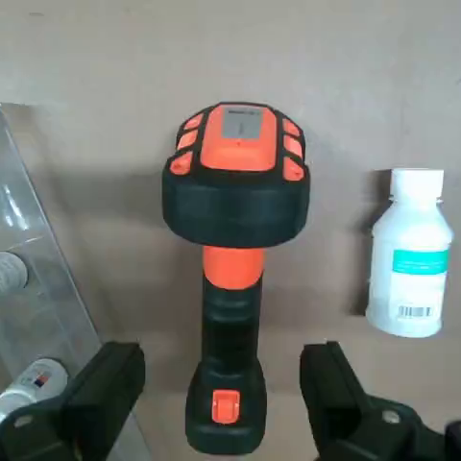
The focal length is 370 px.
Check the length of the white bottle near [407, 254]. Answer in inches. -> Approx. 3.9 inches.
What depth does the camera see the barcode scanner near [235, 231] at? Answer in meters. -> Approx. 0.157 meters.
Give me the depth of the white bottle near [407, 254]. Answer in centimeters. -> Approx. 21.3 centimeters.
